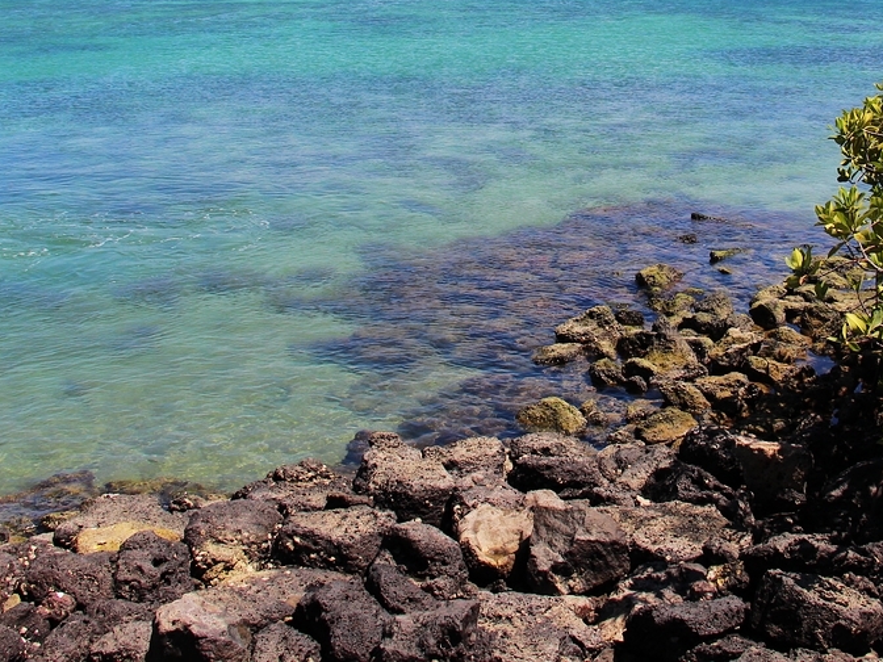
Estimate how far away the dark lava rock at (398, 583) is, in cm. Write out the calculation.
Edge pixels: (379, 554), (435, 607)
True span ≈ 36.3 cm
Span in the image = √((435 - 379)² + (607 - 554)²) = 77 px
Focal length ≈ 1160 px
Depth = focal length × true span / span in the image = 1160 × 36.3 / 77 = 546.9 cm
